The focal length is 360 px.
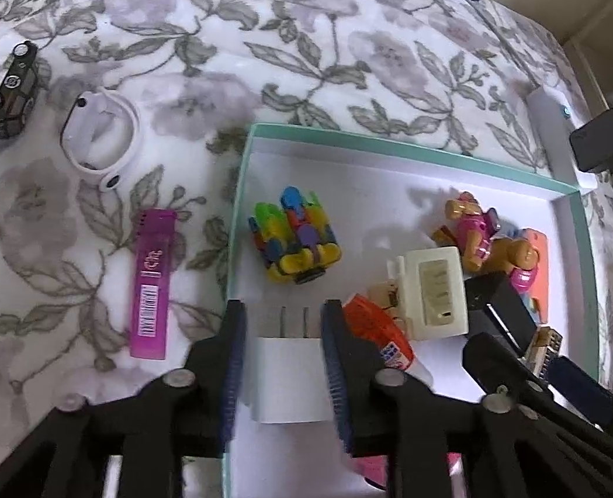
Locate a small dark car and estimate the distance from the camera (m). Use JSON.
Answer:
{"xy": [13, 98], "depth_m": 0.154}

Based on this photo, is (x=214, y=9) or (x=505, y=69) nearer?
(x=214, y=9)

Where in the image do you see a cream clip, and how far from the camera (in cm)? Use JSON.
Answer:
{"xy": [434, 291], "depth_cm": 19.2}

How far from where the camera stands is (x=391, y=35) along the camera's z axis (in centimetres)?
27.3

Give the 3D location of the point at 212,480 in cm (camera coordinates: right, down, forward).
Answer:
(-4.9, 13.0, 16.4)

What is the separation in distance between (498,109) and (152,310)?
1.087 feet

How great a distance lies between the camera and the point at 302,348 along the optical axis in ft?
0.541

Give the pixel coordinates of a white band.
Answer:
[99, 136]

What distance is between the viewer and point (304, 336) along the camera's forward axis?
188 mm

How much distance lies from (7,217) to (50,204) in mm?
33

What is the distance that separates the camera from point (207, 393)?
7.4 centimetres

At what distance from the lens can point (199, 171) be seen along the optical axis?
20.2 centimetres

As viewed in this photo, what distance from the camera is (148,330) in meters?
0.166

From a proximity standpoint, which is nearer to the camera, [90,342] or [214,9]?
[90,342]

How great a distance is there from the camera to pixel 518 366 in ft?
0.408

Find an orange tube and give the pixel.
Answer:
(378, 332)

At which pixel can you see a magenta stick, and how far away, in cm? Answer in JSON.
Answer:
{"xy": [152, 282], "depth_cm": 17.2}

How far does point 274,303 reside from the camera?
19.4 centimetres

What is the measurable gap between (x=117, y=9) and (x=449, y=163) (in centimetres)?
27.3

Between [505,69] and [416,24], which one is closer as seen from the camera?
[416,24]

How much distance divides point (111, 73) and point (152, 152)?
0.246 ft

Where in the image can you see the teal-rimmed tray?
(243, 194)

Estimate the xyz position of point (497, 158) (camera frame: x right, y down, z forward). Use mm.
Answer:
(166, -74, 271)
